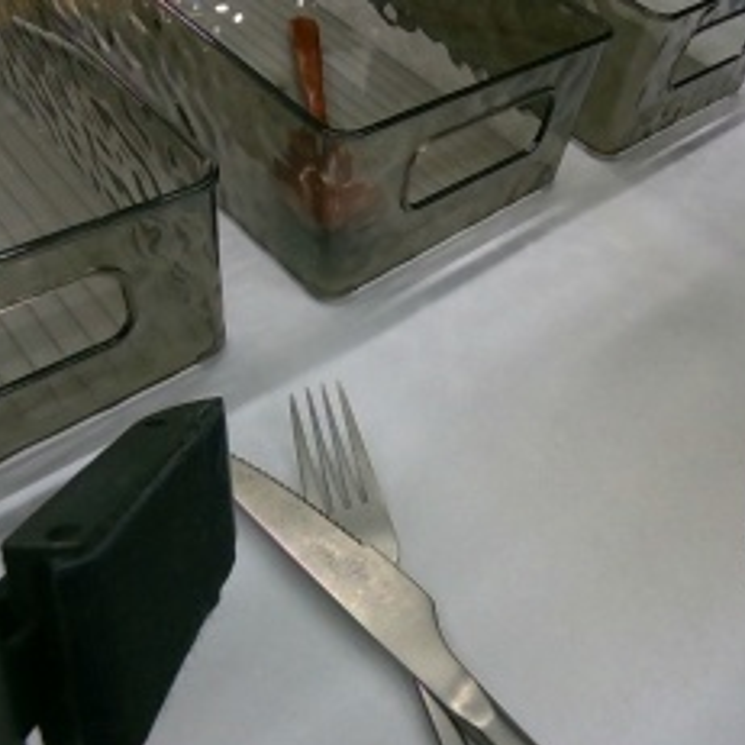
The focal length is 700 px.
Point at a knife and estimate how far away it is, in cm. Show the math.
Pixel: (359, 578)
Edge pixels: (374, 636), (420, 590)
Apparent span = √((420 - 374)² + (636 - 590)²) = 65 px
True span ≈ 1.9 cm
Depth = focal length × true span / apparent span = 700 × 1.9 / 65 = 20.5 cm
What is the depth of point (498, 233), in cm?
31.8
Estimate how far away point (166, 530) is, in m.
0.08
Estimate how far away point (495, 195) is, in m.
0.31
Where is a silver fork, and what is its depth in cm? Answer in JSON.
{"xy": [340, 488], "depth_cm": 22.9}
